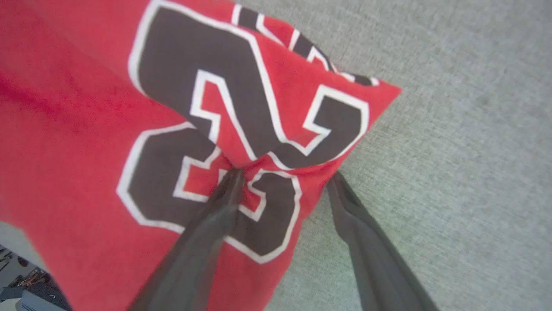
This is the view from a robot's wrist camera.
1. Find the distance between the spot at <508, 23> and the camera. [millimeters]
Around 80 mm.
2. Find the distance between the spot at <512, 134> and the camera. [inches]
Estimated at 3.4 in.
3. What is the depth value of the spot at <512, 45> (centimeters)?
Its depth is about 8.1 cm.
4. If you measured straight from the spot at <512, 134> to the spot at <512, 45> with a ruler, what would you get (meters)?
Just about 0.037 m.
